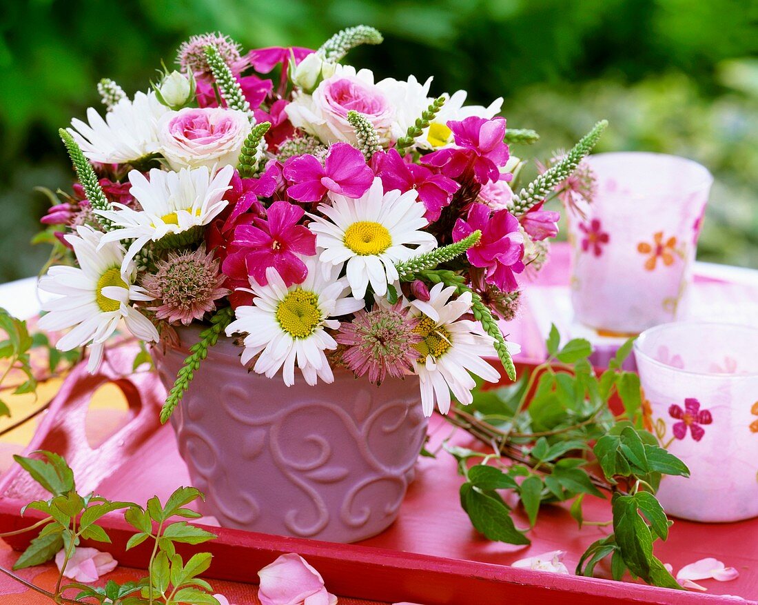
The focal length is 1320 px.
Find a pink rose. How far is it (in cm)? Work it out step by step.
Position in the image: (338, 105)
Edges: (288, 115), (386, 98)
Size in the image = √((386 − 288)² + (115 − 98)²) = 99 px
True size ≈ 4.5 cm
Depth = focal length × true size ÷ size in the image = 1320 × 4.5 ÷ 99 = 60.0 cm
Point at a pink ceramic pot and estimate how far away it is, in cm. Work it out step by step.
Position in the image: (295, 446)
Edges: (175, 414), (411, 478)
Size in the image = √((411 − 175)² + (478 − 414)²) = 245 px
True size ≈ 11.5 cm
Depth = focal length × true size ÷ size in the image = 1320 × 11.5 ÷ 245 = 62.0 cm
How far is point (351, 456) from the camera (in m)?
0.623
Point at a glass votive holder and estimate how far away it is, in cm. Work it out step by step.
Position in the image: (637, 240)
Edges: (609, 334), (661, 155)
Size in the image = √((661 − 609)² + (334 − 155)²) = 186 px
True size ≈ 11.9 cm
Depth = focal length × true size ÷ size in the image = 1320 × 11.9 ÷ 186 = 84.5 cm
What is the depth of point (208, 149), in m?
0.576
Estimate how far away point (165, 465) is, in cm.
72.6
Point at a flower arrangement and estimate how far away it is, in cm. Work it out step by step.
Position in the image: (301, 219)
Edges: (58, 204), (547, 239)
Size in the image = √((547 − 58)² + (239 − 204)²) = 490 px
True size ≈ 21.3 cm
Depth = focal length × true size ÷ size in the image = 1320 × 21.3 ÷ 490 = 57.4 cm
